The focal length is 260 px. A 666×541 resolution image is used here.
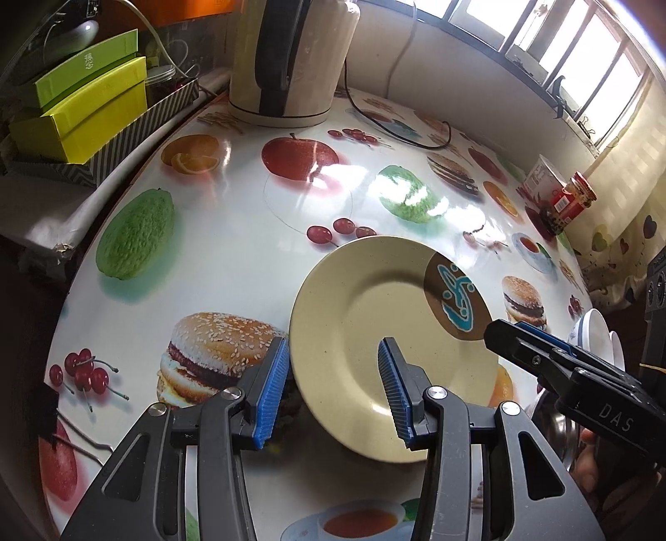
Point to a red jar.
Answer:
(572, 199)

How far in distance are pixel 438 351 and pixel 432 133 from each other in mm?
399

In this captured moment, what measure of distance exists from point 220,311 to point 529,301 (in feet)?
1.06

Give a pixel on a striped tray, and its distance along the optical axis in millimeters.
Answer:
(137, 129), 193 millimeters

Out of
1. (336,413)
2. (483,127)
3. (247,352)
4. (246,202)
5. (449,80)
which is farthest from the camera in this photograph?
(483,127)

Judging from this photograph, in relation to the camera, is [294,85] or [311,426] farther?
[294,85]

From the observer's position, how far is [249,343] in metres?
0.15

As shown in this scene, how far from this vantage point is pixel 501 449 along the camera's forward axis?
1.94 inches

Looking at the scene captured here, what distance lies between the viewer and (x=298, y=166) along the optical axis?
237mm

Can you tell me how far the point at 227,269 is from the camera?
17.0cm

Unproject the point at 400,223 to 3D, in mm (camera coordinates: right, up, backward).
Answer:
(67, 54, -235)

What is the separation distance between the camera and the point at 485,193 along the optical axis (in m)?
0.33

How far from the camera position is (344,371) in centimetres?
13.6

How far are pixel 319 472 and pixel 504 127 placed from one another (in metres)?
0.69

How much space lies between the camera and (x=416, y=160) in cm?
30.6

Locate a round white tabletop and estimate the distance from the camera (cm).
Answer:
(233, 266), 17.2 cm

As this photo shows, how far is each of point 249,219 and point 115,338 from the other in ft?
0.45

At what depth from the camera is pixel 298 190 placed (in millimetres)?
221

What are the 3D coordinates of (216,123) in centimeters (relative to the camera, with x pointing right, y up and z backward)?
(-14.0, 19.1, -24.7)

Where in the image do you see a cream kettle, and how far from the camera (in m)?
(287, 62), 0.160 m

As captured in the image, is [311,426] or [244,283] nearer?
[311,426]
